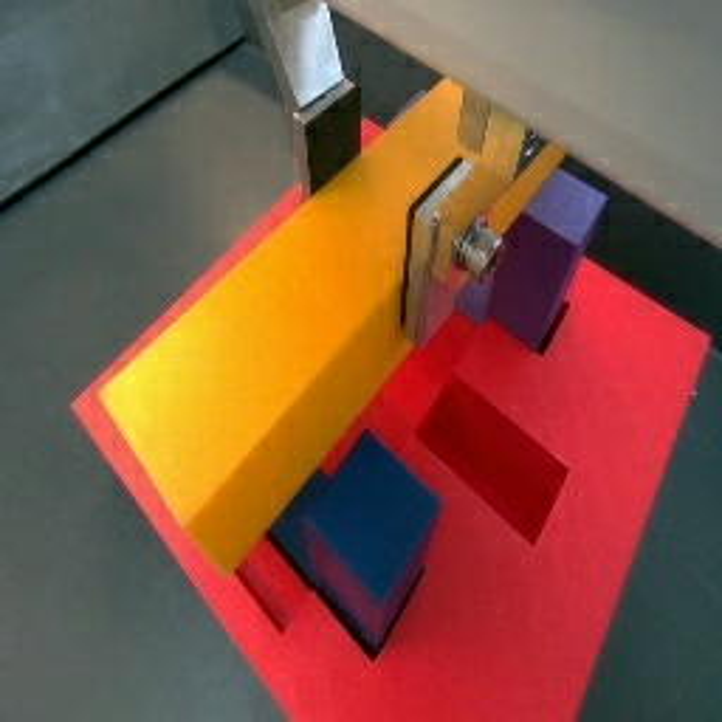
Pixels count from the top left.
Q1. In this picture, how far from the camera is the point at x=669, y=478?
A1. 250mm

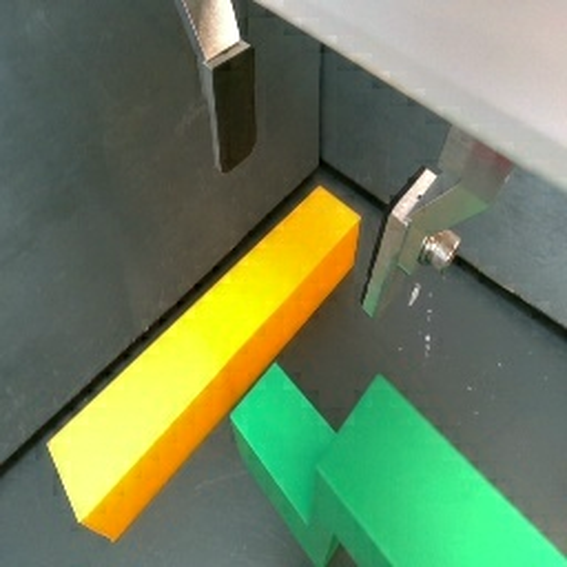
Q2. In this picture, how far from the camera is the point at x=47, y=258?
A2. 203mm

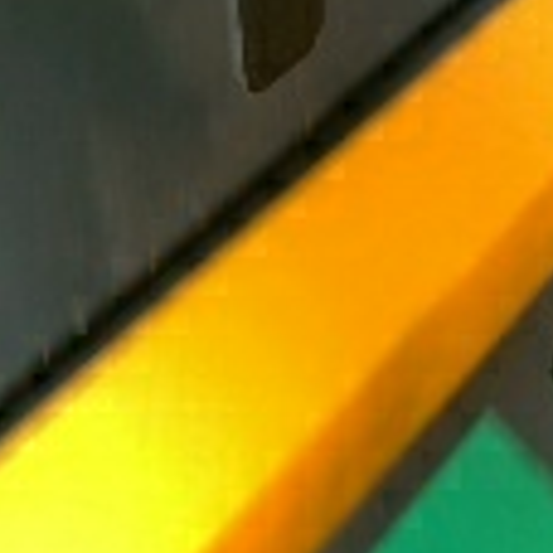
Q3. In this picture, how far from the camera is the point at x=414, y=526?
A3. 118mm

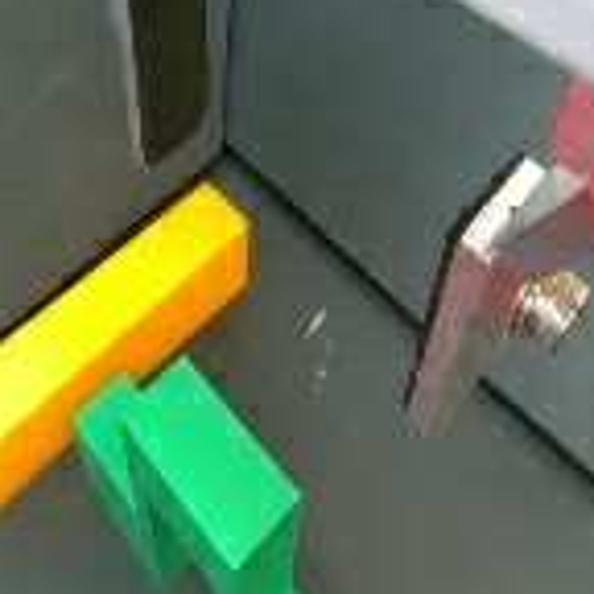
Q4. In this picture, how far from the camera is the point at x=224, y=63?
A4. 446mm

